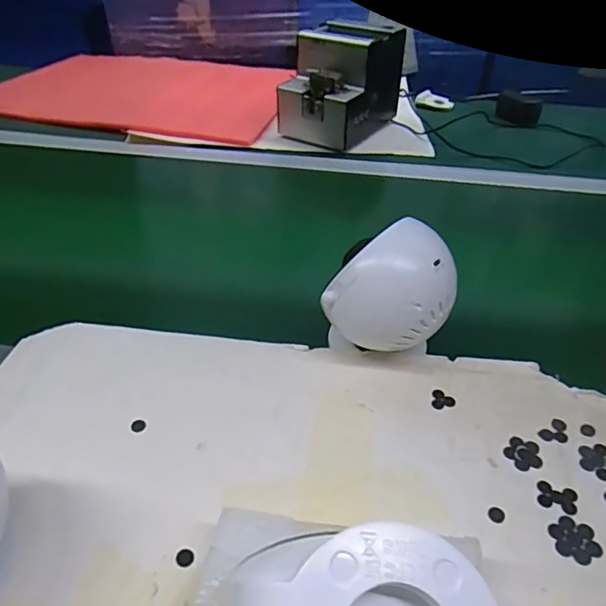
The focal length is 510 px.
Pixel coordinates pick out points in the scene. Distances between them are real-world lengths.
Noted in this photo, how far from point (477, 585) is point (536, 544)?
16.3cm

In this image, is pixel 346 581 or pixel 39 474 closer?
pixel 346 581

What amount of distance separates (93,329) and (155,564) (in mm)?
213

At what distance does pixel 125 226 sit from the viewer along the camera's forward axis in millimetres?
1172

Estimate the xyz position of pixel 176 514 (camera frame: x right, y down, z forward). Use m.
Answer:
(-0.082, 0.136, 0.329)

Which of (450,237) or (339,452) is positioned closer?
(339,452)

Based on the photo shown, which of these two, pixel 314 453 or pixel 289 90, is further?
pixel 289 90

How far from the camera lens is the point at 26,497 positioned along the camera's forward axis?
0.326 metres

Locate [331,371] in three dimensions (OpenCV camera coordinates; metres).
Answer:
(0.024, 0.057, 0.421)

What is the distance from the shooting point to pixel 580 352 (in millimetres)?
1303

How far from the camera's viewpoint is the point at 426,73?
1.093 meters

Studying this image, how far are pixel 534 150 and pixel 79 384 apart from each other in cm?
72.2

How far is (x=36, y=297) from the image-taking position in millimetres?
1117

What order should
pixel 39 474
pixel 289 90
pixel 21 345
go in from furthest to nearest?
pixel 289 90, pixel 21 345, pixel 39 474

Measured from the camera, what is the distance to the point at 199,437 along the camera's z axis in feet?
1.230

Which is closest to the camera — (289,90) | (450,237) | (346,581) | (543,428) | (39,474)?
(346,581)

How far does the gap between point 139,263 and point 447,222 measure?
0.806 m

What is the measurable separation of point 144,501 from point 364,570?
20.4cm

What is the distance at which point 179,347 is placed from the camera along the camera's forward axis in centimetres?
43.2

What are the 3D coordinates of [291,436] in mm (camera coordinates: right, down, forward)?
(-8, 99, 378)

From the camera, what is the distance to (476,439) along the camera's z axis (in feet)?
1.237

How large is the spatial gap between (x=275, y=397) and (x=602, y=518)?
0.238m

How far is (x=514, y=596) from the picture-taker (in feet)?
0.967
